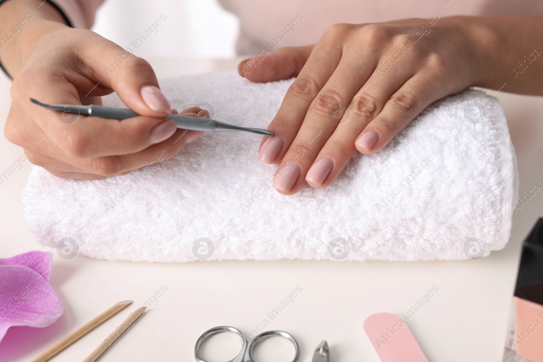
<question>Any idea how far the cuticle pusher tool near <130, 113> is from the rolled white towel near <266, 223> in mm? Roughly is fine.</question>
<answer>103</answer>
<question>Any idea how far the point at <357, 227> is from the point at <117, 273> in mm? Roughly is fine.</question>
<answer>154</answer>
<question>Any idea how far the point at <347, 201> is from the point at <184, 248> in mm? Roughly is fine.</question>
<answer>105</answer>
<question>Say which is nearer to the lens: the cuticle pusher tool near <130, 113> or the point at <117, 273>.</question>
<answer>cuticle pusher tool near <130, 113></answer>
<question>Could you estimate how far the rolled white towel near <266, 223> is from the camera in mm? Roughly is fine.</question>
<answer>334</answer>
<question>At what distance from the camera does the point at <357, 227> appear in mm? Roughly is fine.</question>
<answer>327</answer>
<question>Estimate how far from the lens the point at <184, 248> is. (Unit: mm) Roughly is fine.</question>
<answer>343</answer>
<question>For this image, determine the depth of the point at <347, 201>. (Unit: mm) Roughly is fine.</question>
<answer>330</answer>
